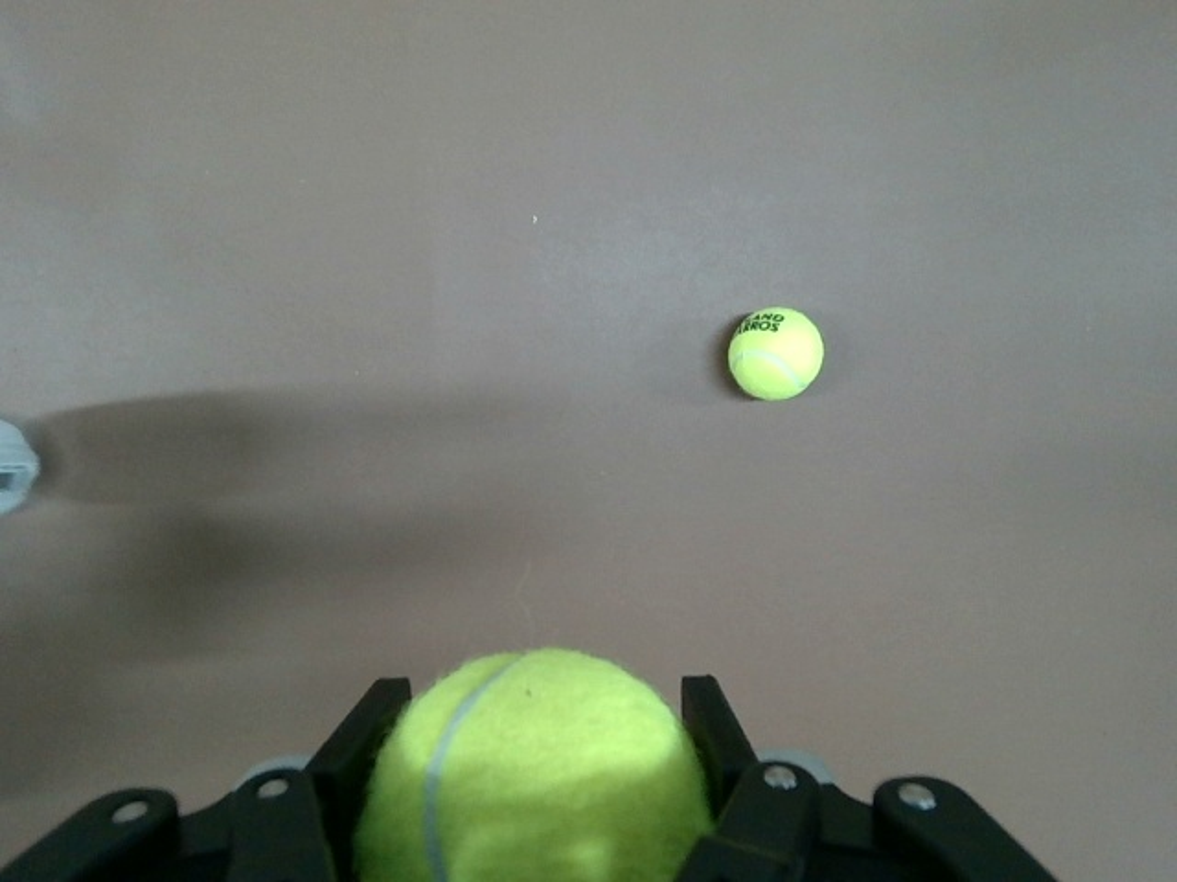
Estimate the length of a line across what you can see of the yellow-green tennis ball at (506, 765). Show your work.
True size ≈ 5.4 cm
Opposite edges: (376, 765), (697, 765)
Apparent size = 697 - 376 = 321 px
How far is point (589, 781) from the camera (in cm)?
10.1
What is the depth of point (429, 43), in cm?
50.7
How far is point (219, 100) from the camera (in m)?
0.505
